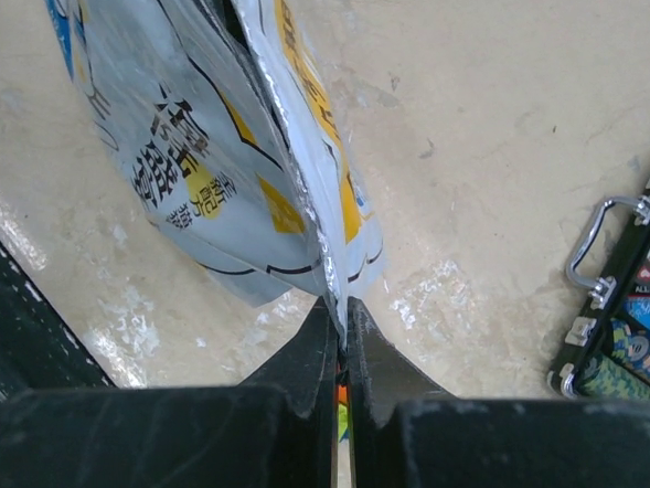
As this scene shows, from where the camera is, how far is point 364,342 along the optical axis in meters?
0.102

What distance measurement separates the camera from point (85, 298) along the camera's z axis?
1.263 feet

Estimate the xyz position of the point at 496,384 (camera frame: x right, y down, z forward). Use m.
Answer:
(0.162, 0.133, 0.444)

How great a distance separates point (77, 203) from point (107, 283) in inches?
2.64

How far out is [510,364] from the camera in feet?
1.468

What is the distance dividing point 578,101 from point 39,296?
1.721ft

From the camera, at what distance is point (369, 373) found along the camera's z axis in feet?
0.280

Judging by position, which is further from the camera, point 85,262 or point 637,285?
point 637,285

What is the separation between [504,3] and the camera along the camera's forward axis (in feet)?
1.530

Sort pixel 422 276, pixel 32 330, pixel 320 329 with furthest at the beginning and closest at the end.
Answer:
pixel 422 276
pixel 32 330
pixel 320 329

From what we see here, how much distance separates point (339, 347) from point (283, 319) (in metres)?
0.315

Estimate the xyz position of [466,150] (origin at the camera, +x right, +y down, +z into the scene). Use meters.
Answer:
(0.135, -0.089, 0.451)

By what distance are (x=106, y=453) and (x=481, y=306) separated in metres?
0.447

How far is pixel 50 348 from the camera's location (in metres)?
0.376

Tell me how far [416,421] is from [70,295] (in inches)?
16.04

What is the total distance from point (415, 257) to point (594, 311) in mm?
177

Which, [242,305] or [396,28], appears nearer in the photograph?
[242,305]

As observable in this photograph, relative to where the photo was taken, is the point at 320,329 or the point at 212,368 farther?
the point at 212,368

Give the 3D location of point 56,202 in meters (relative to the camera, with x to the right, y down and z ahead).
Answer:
(-0.210, -0.032, 0.385)

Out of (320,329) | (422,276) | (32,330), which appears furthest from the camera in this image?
(422,276)

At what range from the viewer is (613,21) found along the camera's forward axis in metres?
0.489

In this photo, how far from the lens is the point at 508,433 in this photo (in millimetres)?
31

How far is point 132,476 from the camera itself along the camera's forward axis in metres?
0.030
